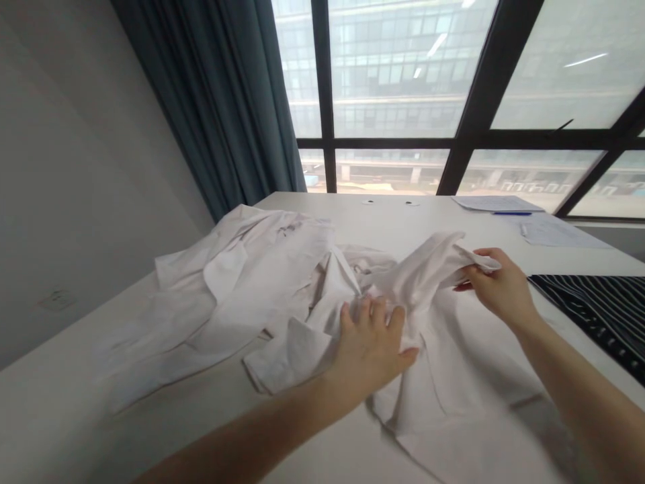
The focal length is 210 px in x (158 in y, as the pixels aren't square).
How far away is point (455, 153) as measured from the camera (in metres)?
1.172

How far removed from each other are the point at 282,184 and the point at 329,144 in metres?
0.432

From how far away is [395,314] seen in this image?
279mm

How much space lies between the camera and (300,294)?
1.353 ft

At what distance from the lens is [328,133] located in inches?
48.11

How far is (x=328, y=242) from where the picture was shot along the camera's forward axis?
50.2cm

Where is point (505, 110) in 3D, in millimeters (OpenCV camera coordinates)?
(962, -920, 998)

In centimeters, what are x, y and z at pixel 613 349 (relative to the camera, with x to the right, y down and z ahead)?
(43.8, 21.6, 26.7)

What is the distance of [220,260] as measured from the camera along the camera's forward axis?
431 mm

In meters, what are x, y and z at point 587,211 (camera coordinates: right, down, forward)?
(1.977, -0.303, 1.352)

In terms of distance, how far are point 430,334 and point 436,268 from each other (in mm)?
134

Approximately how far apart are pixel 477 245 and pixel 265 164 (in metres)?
1.262

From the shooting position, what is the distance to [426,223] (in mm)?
721

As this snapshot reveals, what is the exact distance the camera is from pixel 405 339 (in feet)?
0.952

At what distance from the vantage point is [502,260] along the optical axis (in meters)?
0.245
